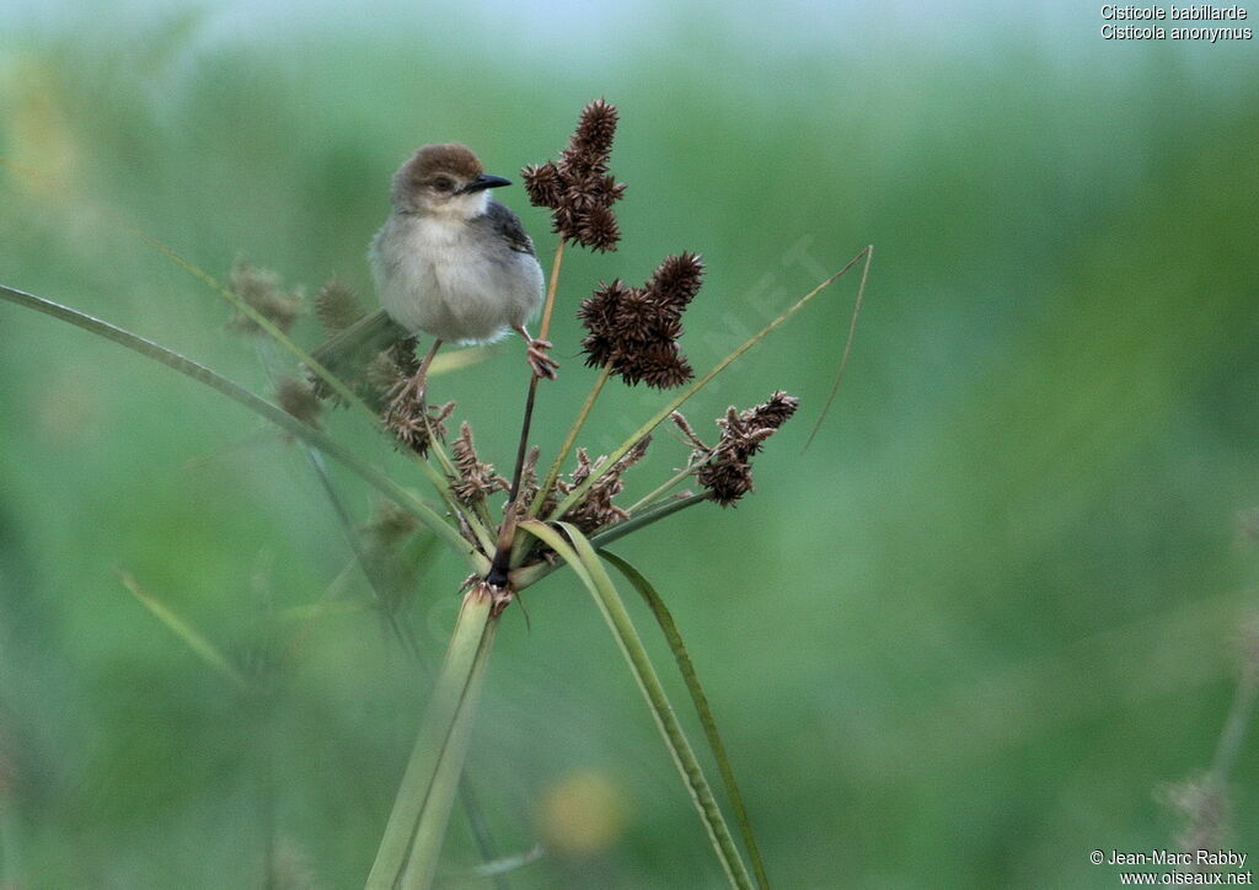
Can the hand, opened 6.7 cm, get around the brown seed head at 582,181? yes
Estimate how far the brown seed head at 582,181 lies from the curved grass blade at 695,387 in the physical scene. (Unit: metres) Somewhere around 0.063 m.
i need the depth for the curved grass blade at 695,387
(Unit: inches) The curved grass blade at 695,387 sits about 19.1 in away.
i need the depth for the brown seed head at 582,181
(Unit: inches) About 19.6 in.
